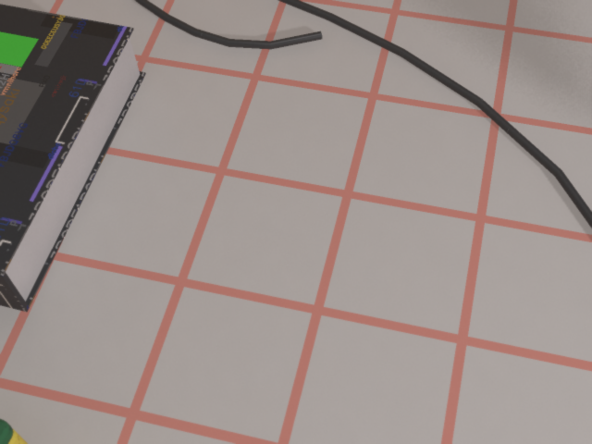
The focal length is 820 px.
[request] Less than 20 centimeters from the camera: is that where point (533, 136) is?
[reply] no
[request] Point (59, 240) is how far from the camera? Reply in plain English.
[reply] Point (59, 240) lies at roughly 30.9 centimeters from the camera.
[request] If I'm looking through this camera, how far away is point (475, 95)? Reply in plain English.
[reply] The distance from the camera to point (475, 95) comes out to 33.7 centimeters.
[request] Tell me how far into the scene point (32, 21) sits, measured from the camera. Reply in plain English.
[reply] Seen from the camera, point (32, 21) lies at a depth of 33.6 centimeters.
